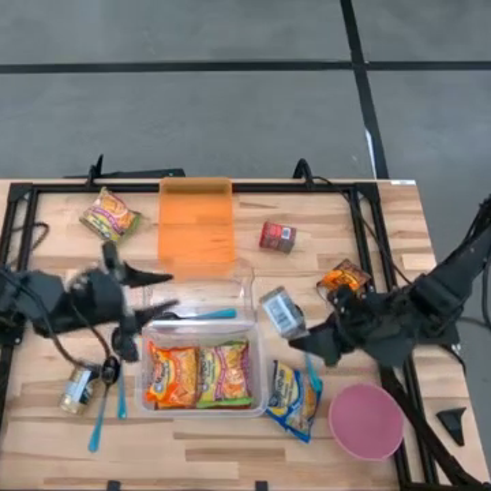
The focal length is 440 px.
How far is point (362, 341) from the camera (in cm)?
70.3
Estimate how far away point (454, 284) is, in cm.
64.7
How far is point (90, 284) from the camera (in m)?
0.595
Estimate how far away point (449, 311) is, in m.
0.634
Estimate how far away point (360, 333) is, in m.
0.701
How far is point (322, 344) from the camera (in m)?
0.670
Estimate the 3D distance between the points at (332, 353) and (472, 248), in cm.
27.4
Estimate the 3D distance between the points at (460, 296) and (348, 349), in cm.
18.5
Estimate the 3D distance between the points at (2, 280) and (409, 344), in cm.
58.7
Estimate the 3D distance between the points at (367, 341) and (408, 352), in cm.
10.1
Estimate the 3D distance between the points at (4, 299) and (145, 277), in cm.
20.4
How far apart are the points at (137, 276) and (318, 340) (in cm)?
29.7
